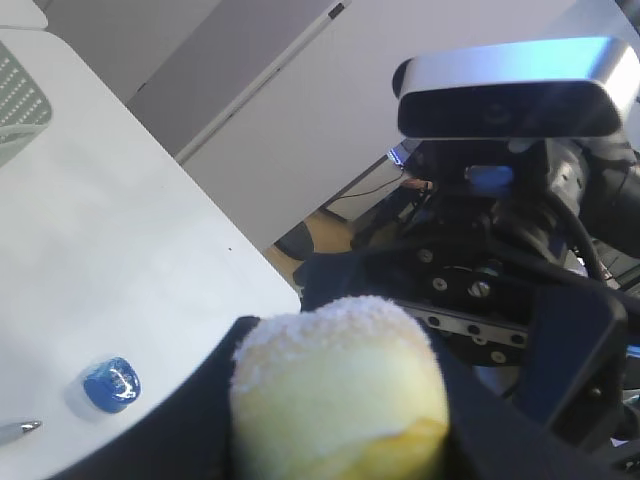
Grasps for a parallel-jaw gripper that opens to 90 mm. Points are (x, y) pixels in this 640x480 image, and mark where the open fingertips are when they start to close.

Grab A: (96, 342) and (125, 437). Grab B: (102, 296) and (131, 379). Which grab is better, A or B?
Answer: A

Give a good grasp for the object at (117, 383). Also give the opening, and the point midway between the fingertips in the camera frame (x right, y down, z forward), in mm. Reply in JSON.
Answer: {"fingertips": [[85, 359], [133, 418]], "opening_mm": 62, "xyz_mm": [-171, 134, 401]}

